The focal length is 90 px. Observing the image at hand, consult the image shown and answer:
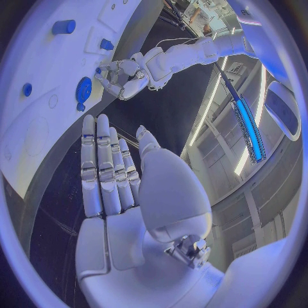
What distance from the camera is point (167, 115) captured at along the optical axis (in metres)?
0.929

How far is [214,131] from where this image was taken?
202.7cm

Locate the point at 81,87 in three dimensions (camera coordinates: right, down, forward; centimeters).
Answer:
(-17.0, -13.2, 15.0)

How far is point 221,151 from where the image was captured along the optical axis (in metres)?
2.090

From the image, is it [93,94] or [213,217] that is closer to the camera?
[93,94]

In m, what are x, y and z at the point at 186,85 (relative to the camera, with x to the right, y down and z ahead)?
(0.400, -0.601, 0.787)

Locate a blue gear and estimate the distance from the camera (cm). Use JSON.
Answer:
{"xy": [83, 88], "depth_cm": 15.8}

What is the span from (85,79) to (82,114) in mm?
106

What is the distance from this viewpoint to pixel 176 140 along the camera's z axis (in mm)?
1095

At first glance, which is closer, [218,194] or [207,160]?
[218,194]

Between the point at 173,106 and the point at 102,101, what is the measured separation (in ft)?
2.465

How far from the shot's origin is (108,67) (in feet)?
0.601

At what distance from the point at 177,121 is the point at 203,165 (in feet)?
6.422

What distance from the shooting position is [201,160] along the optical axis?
2403 mm

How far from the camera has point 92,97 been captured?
0.247 metres

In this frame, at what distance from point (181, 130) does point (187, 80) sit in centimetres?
48.8

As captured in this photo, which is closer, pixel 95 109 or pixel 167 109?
pixel 95 109

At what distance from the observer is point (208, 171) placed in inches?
91.37
